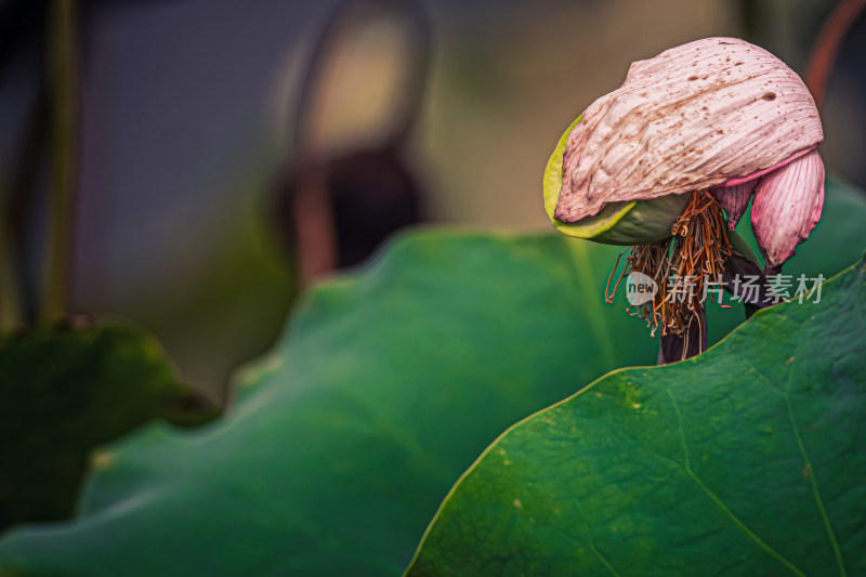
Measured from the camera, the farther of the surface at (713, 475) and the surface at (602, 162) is the surface at (713, 475).
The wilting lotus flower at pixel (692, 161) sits 355 millimeters from the camera.
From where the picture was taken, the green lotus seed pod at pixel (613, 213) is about 359 millimeters away.
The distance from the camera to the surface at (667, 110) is 357 millimeters.
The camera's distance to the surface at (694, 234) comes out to 386 millimeters.
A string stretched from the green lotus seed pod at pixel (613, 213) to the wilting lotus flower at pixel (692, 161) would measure 29 millimeters.
